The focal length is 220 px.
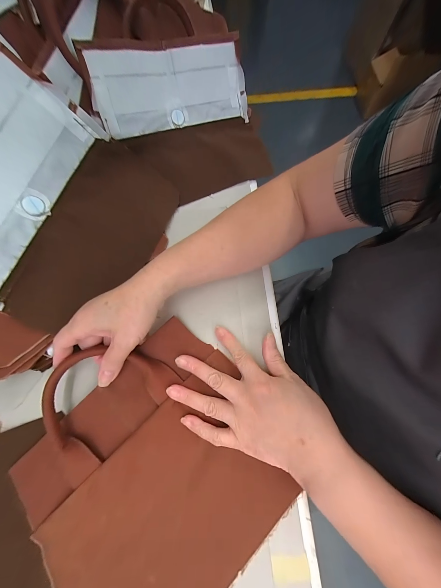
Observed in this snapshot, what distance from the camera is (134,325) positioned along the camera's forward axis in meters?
0.218

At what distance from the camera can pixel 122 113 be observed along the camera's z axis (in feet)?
1.004

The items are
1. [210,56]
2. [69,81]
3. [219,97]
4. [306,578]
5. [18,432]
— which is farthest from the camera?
[219,97]

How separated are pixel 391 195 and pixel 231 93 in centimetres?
30.9

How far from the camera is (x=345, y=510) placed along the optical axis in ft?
0.559

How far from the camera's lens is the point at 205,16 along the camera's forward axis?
0.314 meters

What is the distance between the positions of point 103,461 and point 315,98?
2070 mm

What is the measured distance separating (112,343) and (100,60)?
1.109ft

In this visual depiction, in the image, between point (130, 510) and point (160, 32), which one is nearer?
point (130, 510)

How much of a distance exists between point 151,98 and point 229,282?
11.19 inches

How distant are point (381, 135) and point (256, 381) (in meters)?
0.241

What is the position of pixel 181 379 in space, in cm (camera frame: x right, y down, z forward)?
(-4.5, 9.9, 25.4)

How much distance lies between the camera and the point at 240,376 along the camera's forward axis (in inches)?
9.74

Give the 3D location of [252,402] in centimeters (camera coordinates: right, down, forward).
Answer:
(3.2, 10.8, 21.8)

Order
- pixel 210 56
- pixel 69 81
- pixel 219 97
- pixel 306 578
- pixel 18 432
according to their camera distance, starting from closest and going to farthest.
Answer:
pixel 306 578 < pixel 18 432 < pixel 69 81 < pixel 210 56 < pixel 219 97

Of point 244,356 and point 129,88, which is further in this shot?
point 129,88

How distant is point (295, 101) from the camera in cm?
137.7

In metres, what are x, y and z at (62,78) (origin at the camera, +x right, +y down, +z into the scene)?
(-0.201, -0.273, 0.278)

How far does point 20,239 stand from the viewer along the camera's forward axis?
250 mm

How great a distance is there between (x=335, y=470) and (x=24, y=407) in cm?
32.9

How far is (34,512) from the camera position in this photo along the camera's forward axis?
0.705 ft

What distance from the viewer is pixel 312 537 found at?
8.22 inches
